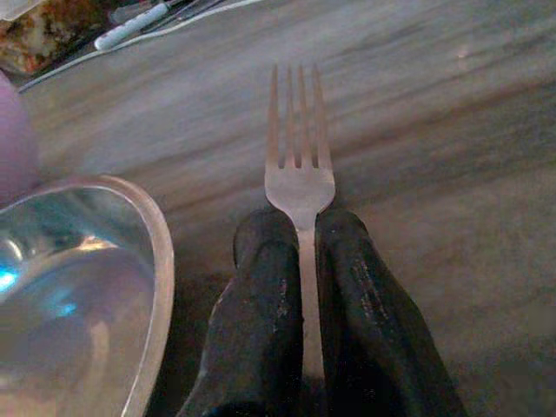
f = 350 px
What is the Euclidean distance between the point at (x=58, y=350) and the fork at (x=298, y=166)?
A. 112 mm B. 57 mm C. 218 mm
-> A
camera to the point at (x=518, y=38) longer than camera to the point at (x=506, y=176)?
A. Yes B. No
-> A
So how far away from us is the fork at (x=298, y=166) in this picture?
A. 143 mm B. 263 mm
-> A
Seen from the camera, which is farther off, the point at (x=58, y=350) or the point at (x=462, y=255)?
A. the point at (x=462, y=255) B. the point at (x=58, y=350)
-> B
